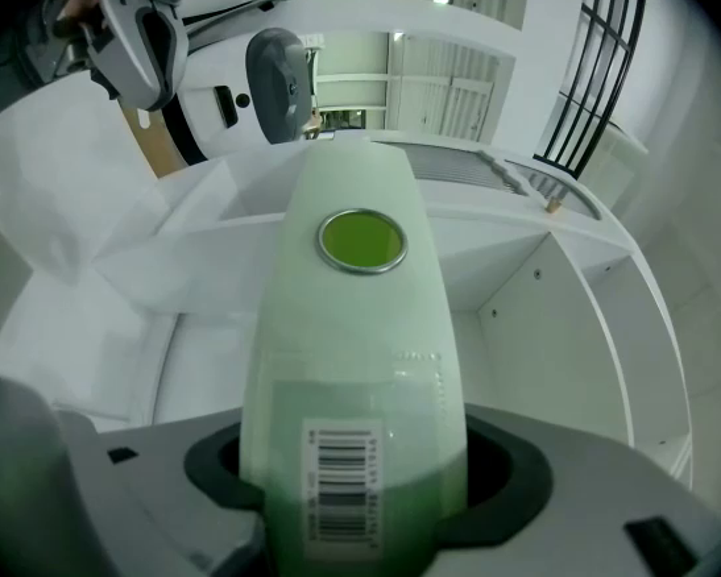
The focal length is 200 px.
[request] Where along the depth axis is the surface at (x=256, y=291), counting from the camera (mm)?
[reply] 330mm
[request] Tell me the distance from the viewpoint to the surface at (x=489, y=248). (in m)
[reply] 0.248m
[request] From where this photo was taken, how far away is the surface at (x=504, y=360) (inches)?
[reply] 11.9in
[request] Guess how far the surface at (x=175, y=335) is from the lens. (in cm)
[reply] 37.6cm
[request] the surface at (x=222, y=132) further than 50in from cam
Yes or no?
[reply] no
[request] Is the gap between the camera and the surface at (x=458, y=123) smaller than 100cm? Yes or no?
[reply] no
